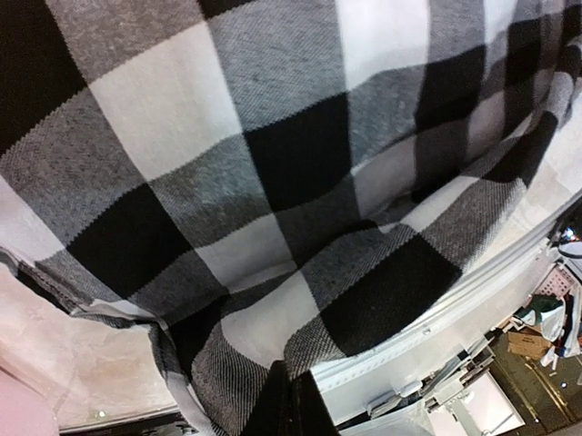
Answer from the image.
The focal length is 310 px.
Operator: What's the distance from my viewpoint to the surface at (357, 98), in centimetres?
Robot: approx. 10.7 centimetres
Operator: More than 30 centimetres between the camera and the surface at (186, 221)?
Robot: no
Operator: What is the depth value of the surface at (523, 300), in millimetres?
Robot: approx. 704 millimetres
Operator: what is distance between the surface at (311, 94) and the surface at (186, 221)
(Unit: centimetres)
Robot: approx. 6.5 centimetres
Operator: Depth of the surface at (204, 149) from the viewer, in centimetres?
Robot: approx. 9.9 centimetres
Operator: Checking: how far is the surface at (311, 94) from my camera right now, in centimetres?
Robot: approx. 9.9 centimetres
